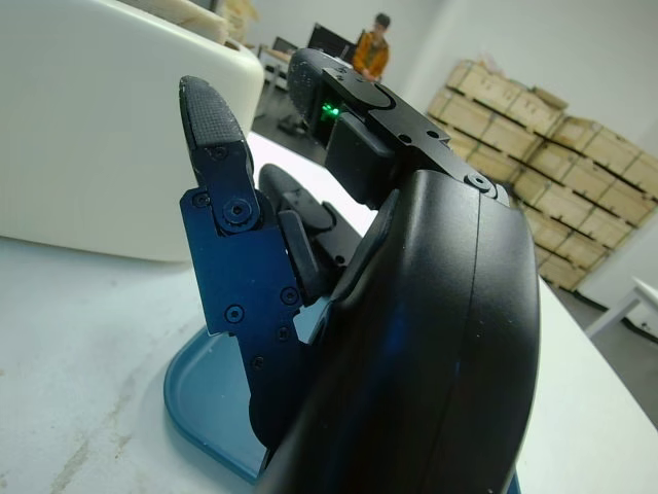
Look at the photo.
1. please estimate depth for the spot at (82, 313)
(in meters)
About 0.187 m.
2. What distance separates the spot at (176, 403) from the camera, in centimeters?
About 16.4 cm from the camera.
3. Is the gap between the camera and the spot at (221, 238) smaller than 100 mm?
Yes.
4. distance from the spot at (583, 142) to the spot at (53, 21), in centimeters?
My estimate is 324.5 cm.
